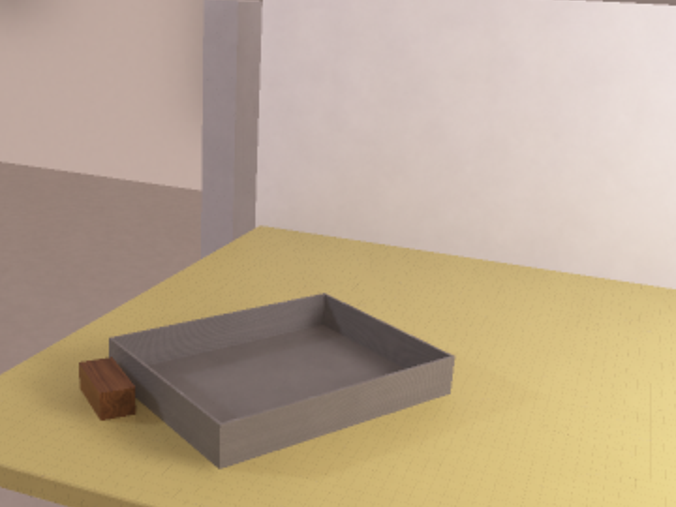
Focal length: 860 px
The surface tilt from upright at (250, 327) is 0°.
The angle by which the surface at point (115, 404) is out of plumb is 0°.
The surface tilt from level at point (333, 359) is 0°.
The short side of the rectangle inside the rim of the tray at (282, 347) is 26.1 centimetres.
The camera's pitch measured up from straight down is 73°.
